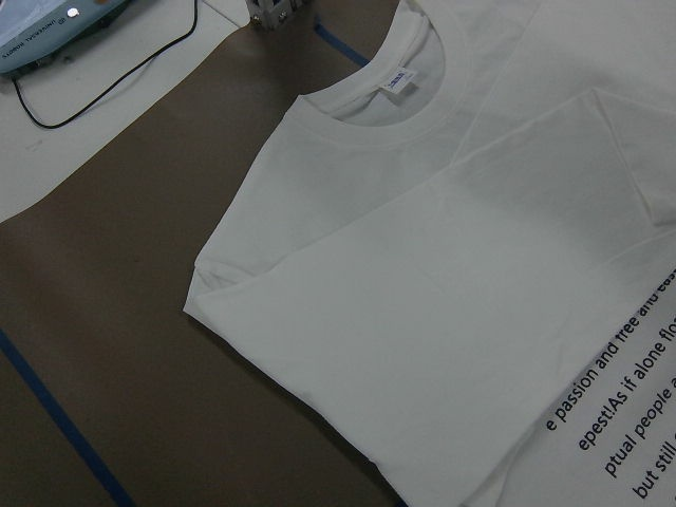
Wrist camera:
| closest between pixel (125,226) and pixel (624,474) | pixel (624,474) |
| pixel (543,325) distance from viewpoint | 36.1 cm |
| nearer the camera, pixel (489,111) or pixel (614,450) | pixel (614,450) |
